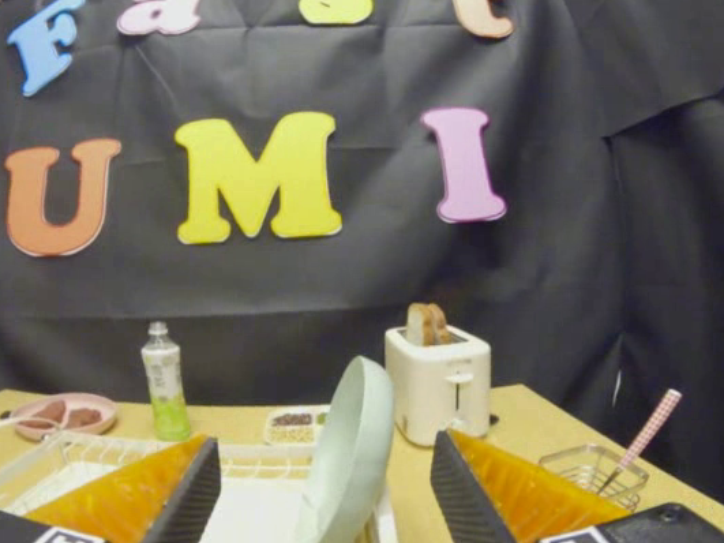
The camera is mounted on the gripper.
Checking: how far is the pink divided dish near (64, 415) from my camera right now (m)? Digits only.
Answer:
0.622
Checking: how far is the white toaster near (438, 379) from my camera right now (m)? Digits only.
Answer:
0.594
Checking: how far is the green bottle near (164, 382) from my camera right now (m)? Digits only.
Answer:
0.612
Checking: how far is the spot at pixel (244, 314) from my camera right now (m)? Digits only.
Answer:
0.894
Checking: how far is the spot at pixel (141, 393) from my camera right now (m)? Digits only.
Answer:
0.846
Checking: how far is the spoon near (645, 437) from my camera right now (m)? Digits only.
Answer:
0.297
